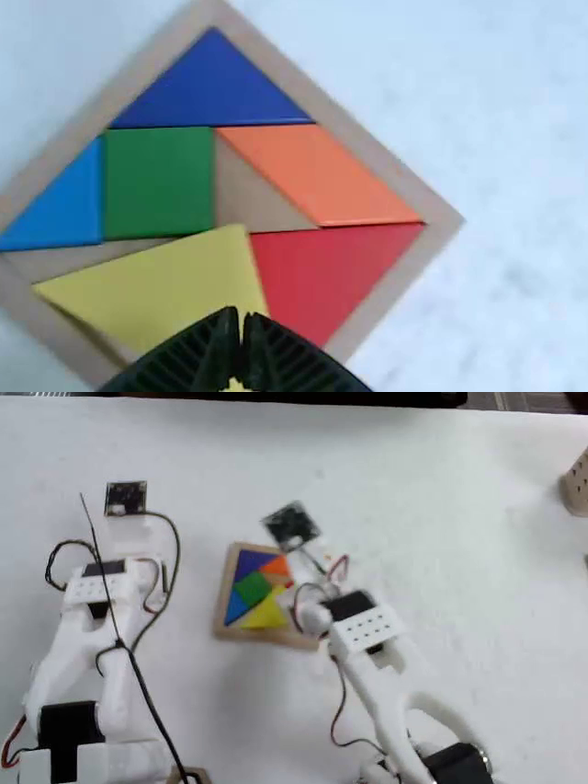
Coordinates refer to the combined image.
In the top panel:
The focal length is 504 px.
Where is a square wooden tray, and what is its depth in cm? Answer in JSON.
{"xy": [413, 199], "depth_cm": 17.1}
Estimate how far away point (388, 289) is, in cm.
16.7
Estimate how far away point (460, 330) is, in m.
0.17
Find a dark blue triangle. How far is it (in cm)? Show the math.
Location: (212, 87)
Edges: (211, 28), (212, 126)
Size in pixels = √((212 − 211)² + (126 − 28)²) = 98 px
True size ≈ 3.4 cm
Depth = focal length × true size / size in pixels = 504 × 3.4 / 98 = 17.5 cm
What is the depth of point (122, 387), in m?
0.10
